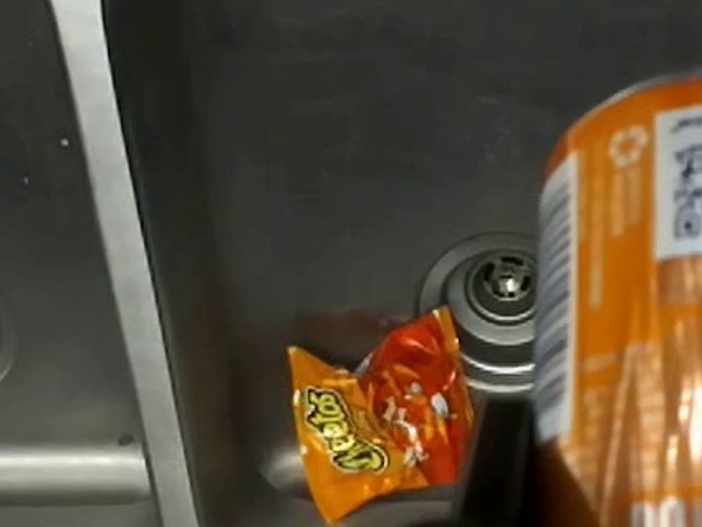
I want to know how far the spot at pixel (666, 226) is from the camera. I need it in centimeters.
14.3 centimeters.
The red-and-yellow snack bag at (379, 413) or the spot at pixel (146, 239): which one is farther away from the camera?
The red-and-yellow snack bag at (379, 413).
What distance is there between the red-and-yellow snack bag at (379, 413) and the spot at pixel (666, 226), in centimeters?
64.4 centimeters.
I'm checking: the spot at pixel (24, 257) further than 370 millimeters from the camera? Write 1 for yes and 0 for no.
1
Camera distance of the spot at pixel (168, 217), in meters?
0.662 meters.
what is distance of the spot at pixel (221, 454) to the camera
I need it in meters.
0.756 meters.
